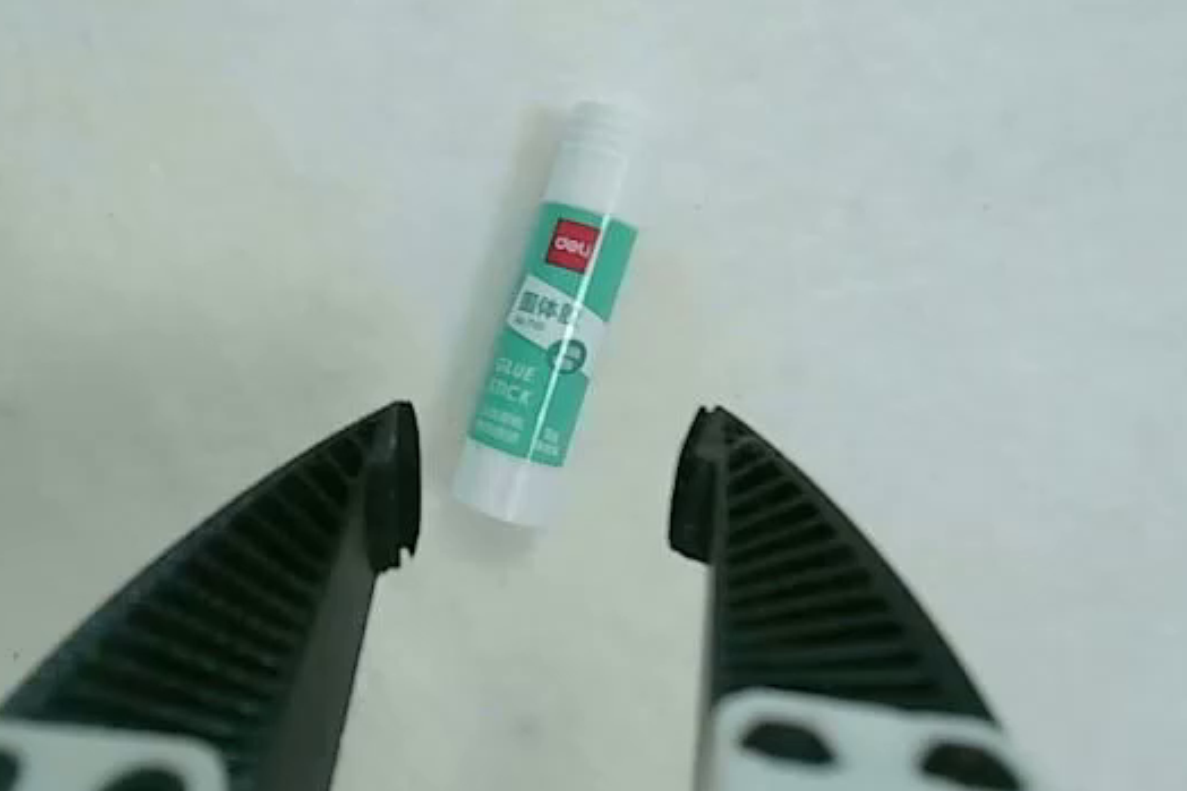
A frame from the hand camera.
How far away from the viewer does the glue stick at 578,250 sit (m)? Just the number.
0.203
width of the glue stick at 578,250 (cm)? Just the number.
2.0
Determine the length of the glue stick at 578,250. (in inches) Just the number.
3.4
